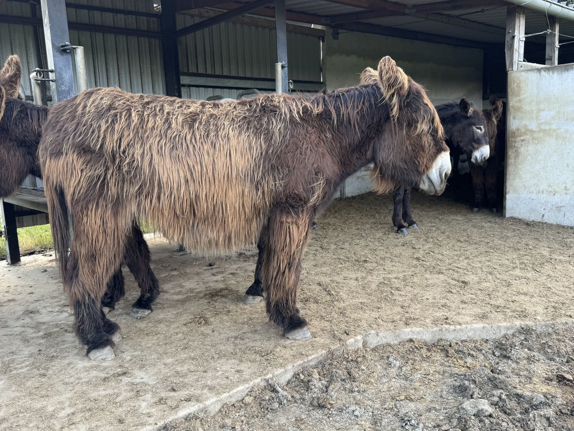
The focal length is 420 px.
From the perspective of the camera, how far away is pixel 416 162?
3094 millimetres

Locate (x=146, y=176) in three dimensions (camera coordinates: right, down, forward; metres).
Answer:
(-0.92, -0.26, 2.76)

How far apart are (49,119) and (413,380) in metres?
3.02

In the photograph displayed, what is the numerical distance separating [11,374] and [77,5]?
5.92 metres

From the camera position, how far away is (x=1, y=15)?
6074mm

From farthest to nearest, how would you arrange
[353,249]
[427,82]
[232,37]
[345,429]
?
[427,82], [232,37], [353,249], [345,429]

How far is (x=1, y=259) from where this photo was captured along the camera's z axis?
623cm

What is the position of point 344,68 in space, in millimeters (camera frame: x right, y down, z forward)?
(1240, -3192, 9133)

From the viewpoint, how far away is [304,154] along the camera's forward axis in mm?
2930

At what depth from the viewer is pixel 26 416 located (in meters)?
2.27

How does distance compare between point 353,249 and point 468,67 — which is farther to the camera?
point 468,67

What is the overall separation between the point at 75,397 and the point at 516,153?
677cm

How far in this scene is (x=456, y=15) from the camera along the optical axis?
8.23 meters

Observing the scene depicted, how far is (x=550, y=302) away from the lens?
12.0 ft

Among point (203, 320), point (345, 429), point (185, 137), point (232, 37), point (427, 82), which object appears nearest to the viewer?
point (345, 429)

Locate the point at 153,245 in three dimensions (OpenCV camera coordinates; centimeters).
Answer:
(-200, 46, 632)

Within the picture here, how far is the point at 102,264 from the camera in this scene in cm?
284

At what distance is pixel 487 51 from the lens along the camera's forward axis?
1184cm

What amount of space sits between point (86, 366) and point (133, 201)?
1.14 m

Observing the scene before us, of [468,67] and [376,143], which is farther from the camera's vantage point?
[468,67]

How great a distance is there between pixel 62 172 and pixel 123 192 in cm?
40

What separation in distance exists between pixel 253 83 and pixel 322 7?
6.91 feet

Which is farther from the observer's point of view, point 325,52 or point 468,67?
point 468,67
